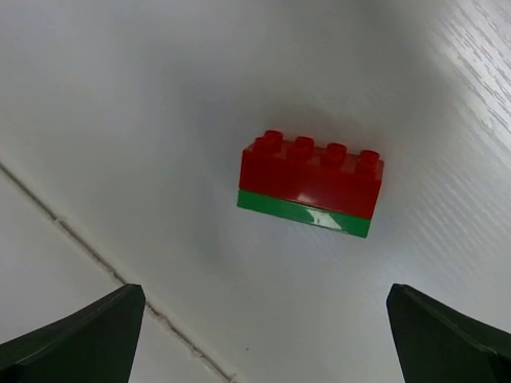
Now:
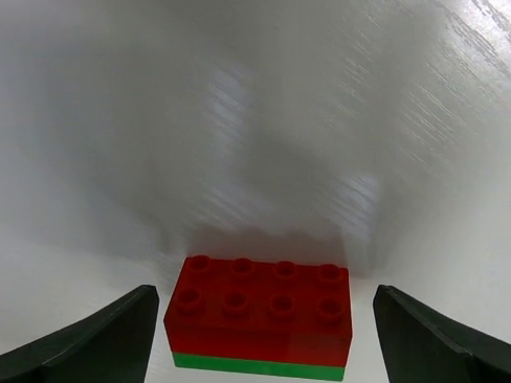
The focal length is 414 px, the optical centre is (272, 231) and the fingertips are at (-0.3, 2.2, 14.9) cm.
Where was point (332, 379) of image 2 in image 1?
[358, 234]
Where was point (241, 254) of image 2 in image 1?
[304, 133]
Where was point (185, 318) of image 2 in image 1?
[257, 151]
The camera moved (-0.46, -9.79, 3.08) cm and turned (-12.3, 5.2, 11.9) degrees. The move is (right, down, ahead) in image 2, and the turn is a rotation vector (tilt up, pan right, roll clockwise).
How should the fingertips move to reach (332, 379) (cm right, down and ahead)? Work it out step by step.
Match in image 1: (358, 234)
Lens distortion: small
With the camera's turn undone = (358, 234) rotated by (12.3, -5.2, -11.9) degrees = (311, 131)
Shift in y = 131 − 379 = -248 px
Pixels from centre = 131 − 231 = -100 px
Depth = (focal length × move down − pixels from centre × move ahead) / shift = (414 × (-9.79) − (-100) × 3.08) / (-248) = (-4053.06 − (-308)) / (-248) = -3745.06 / (-248) = 15.1 cm
Right of the camera = (x − centre x) × depth / focal length = (332 − 272) × 15.1 / 414 = 2.2 cm
Down from the camera = (y − centre y) × depth / focal length = (379 − 231) × 15.1 / 414 = 5.4 cm
Offset = (right, down, depth) − fingertips = (2.2, 5.4, 15.1) − (-0.3, 2.2, 14.9) = (2.5, 3.2, 0.2) cm
Between the fingers? no
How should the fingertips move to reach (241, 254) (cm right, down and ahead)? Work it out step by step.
Match in image 1: (304, 133)
Lens distortion: small
With the camera's turn undone = (304, 133) rotated by (12.3, -5.2, -11.9) degrees = (235, 32)
Shift in y = 32 − 254 = -222 px
Pixels from centre = 32 − 231 = -199 px
Depth = (focal length × move down − pixels from centre × move ahead) / shift = (414 × (-9.79) − (-199) × 3.08) / (-222) = (-4053.06 − (-612.92)) / (-222) = -3440.14 / (-222) = 15.5 cm
Right of the camera = (x − centre x) × depth / focal length = (241 − 272) × 15.5 / 414 = -1.2 cm
Down from the camera = (y − centre y) × depth / focal length = (254 − 231) × 15.5 / 414 = 0.9 cm
Offset = (right, down, depth) − fingertips = (-1.2, 0.9, 15.5) − (-0.3, 2.2, 14.9) = (-0.9, -1.3, 0.6) cm
Between the fingers? maybe
